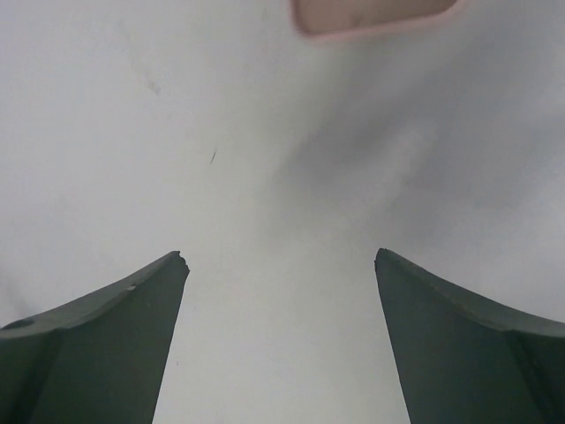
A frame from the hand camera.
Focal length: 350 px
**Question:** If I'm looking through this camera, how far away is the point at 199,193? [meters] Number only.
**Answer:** 0.265

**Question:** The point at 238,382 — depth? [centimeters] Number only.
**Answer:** 33.8

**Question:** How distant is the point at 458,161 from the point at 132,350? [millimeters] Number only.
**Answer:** 158

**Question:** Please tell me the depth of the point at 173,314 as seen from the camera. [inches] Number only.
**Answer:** 5.2

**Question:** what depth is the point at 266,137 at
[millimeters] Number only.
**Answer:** 216

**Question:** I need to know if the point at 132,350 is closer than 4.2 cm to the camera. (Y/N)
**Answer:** N

